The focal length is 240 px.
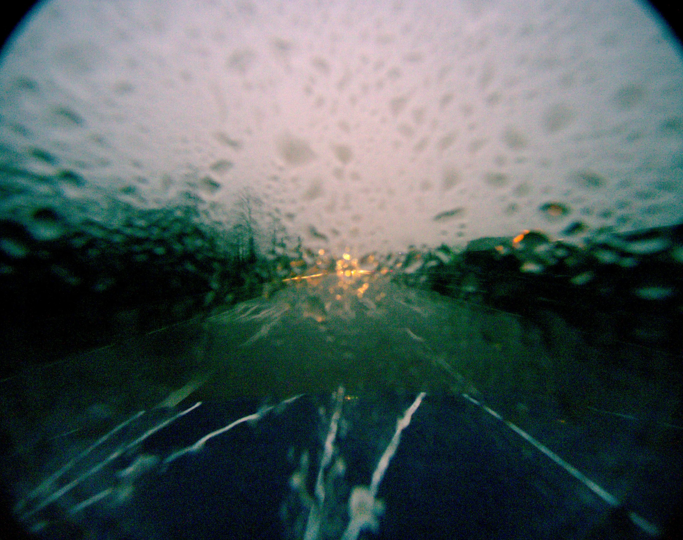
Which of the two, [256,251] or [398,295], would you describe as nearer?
[398,295]

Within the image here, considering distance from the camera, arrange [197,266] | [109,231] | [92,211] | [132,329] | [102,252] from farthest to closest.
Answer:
[109,231] > [92,211] > [102,252] > [197,266] > [132,329]

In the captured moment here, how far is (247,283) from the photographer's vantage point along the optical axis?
107ft

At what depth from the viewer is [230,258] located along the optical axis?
186ft

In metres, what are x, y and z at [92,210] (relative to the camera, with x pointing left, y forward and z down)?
(29.86, 28.59, -7.35)

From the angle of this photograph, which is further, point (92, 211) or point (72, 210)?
point (72, 210)

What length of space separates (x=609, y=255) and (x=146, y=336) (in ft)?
96.2

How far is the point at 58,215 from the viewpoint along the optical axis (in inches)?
1334

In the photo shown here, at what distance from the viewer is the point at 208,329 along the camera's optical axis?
755 cm

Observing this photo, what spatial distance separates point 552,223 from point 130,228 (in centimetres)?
4710

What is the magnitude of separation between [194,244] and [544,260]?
3109 centimetres

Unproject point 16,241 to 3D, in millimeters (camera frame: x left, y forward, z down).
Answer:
(36166, 26559, -3463)

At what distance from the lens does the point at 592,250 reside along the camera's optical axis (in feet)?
70.3

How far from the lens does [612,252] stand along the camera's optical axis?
19.7m

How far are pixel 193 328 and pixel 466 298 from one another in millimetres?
11401

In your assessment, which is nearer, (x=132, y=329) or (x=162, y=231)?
(x=132, y=329)

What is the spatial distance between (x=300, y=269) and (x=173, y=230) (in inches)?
2354

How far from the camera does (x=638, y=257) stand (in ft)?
55.9

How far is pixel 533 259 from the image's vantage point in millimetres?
27243

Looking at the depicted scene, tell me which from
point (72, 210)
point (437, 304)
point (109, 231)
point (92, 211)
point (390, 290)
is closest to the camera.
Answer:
point (437, 304)

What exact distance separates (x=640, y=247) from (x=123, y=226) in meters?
63.4

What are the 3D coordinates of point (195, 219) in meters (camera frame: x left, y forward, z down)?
(7.72, 12.57, -2.78)

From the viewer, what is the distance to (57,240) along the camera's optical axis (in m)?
38.2
